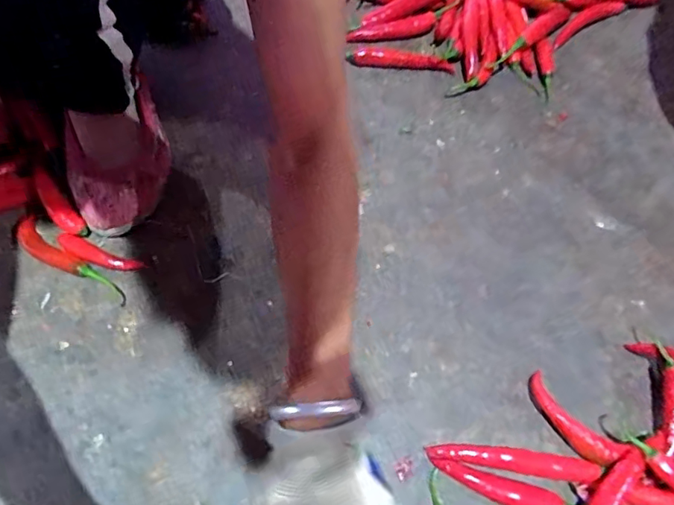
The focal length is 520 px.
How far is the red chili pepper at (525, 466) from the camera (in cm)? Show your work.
Endpoints: (426, 447), (601, 475)
Real span ≈ 14.4 cm
Apparent span = sqrt((601 - 426)^2 + (475 - 447)^2) = 177 px
Depth = focal length * real span / apparent span = 520 * 14.4 / 177 = 42.3 cm
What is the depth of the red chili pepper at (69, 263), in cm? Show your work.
Endpoints: (20, 220), (122, 306)
Real span ≈ 12.4 cm
Apparent span = sqrt((122 - 20)^2 + (306 - 220)^2) = 133 px
Depth = focal length * real span / apparent span = 520 * 12.4 / 133 = 48.5 cm
